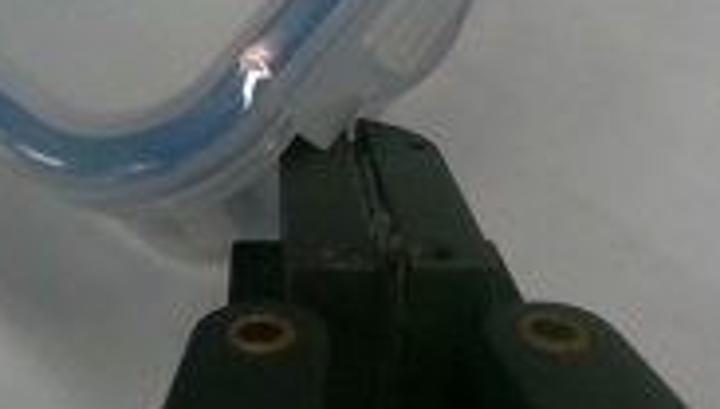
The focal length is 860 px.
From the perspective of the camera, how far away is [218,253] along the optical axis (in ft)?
0.397

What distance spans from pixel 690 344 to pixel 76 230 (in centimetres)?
9.2

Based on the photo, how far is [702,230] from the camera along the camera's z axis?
12.8cm

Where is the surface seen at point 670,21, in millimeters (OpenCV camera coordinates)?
(49, -29, 140)

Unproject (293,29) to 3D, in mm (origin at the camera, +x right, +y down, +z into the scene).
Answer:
(-8, -19, 93)

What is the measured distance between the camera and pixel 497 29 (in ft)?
0.463

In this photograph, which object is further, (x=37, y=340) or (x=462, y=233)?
(x=37, y=340)

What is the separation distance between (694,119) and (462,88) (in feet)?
0.114

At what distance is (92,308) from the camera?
12.9cm

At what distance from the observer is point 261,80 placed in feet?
0.317

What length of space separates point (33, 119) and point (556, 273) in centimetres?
7.6

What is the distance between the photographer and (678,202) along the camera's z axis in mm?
130

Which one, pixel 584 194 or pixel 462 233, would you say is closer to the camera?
pixel 462 233

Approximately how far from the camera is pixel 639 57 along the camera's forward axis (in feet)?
0.453

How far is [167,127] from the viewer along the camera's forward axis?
0.345ft

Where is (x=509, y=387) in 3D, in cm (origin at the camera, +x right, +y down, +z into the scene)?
(1.1, 1.4, 6.9)

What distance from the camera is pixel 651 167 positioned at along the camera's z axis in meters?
0.132

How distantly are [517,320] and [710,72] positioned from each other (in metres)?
0.079
